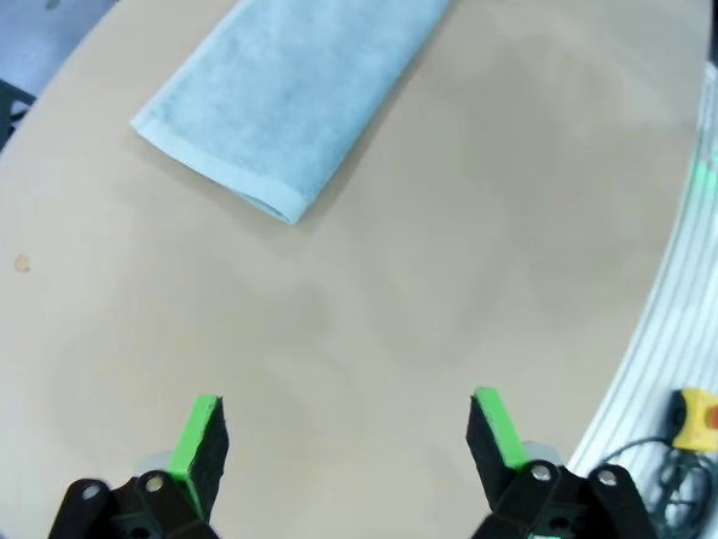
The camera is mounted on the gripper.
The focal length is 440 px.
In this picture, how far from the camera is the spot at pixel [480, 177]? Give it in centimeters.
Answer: 34.4
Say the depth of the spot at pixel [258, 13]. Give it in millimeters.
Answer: 346
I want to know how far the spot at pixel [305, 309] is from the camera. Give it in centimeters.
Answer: 31.9
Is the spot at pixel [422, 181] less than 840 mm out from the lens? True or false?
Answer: True.
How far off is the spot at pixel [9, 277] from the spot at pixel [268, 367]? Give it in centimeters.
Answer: 25.2
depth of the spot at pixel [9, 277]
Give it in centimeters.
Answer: 30.0
